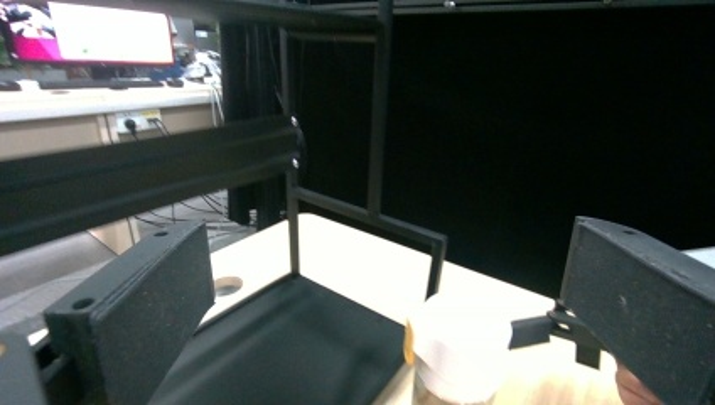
the jar @ (x=459, y=350) depth (from camera) (millimeters)	227
camera range to the point at (x=424, y=307) (millimeters)	259
the point at (x=548, y=223) depth (from camera) (millimeters)	1031
real distance the point at (x=548, y=223) to the jar @ (x=459, y=350) (millimeters)	935
relative depth the point at (x=265, y=257) wrt the point at (x=265, y=306) (millimeters)	127
Euclidean distance the point at (x=120, y=105) to the point at (x=424, y=307) (millimeters)	1561
camera-to-point at (x=120, y=105) distance (millimeters)	1403
distance between the point at (x=688, y=27) and the point at (x=265, y=257) (millimeters)	1006
